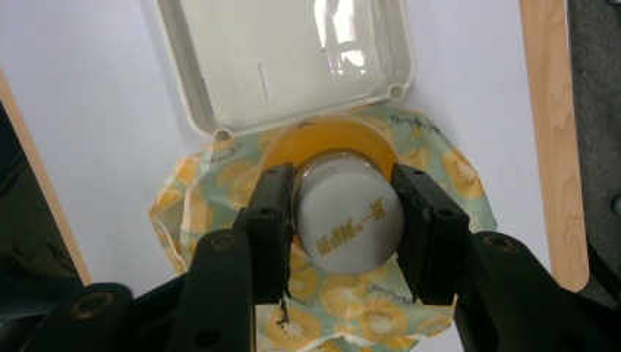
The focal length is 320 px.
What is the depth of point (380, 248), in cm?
9.1
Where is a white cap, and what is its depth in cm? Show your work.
Position in the image: (350, 211)
Edges: (350, 157), (350, 273)
Apparent size = 273 - 157 = 116 px
Actual size ~ 3.4 cm
Depth = focal length * actual size / apparent size = 320 * 3.4 / 116 = 9.4 cm
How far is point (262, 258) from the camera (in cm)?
7.9
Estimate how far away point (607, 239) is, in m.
1.166
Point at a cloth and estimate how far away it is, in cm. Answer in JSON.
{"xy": [355, 313], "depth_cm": 27.2}
